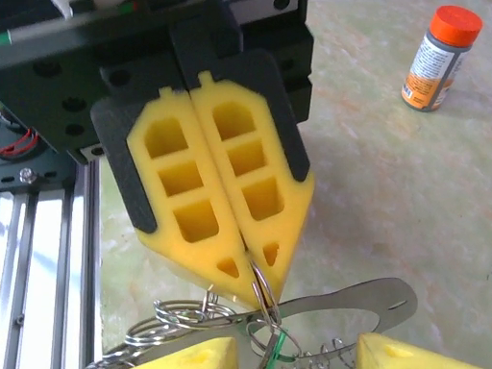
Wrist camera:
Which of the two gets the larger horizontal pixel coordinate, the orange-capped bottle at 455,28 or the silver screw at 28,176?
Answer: The orange-capped bottle.
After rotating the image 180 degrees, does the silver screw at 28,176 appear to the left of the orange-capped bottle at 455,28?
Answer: No.
